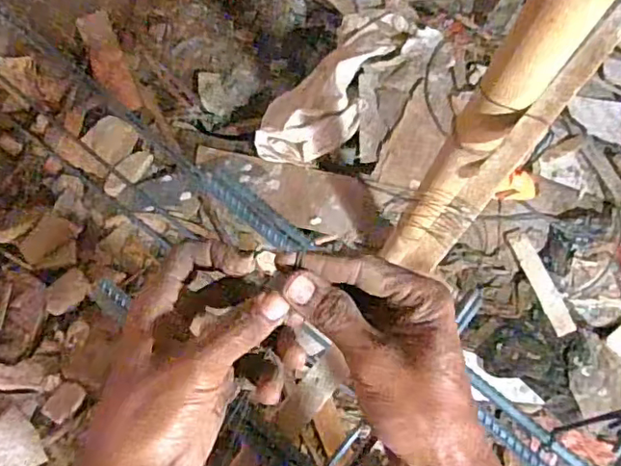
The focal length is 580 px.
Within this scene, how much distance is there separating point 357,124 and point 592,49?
32.50 inches

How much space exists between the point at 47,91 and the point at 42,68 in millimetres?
80

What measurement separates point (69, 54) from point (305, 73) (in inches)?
28.17

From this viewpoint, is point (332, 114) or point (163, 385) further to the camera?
point (332, 114)

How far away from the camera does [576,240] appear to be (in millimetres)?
1422

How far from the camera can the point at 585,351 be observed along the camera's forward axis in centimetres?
134.9

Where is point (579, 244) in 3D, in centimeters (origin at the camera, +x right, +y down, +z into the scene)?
(65.4, 2.7, 142.0)

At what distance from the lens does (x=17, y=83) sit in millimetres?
1712

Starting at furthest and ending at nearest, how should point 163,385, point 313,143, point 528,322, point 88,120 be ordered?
point 88,120
point 313,143
point 528,322
point 163,385

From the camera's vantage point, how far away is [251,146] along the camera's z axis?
1659 millimetres

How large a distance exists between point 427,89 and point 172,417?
1.328m

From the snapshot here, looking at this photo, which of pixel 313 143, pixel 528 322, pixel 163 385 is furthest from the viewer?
pixel 313 143

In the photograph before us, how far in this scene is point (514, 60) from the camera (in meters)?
0.621

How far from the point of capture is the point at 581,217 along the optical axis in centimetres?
143.9

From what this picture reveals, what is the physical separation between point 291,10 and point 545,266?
1086mm

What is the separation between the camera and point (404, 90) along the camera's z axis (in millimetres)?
1494

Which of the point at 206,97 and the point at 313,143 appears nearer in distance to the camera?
the point at 313,143

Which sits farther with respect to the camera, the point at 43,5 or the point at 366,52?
the point at 43,5

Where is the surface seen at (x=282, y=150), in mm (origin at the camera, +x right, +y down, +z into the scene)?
(-74, -219, 1553)

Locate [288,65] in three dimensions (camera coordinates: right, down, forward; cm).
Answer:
(-6.8, -51.0, 177.9)

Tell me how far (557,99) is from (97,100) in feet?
4.576

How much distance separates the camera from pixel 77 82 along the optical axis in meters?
1.740

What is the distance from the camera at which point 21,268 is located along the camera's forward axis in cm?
153.2
